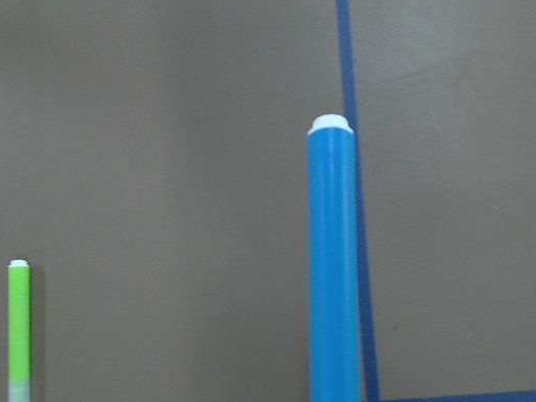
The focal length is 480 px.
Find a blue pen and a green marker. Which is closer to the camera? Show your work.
Blue pen: pixel (331, 140), depth ≈ 14.6 cm
Green marker: pixel (18, 270), depth ≈ 39.8 cm
Compare the depths: 14.6 < 39.8
Answer: blue pen
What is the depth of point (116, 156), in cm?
41.0
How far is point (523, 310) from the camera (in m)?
0.345
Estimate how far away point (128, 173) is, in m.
0.406
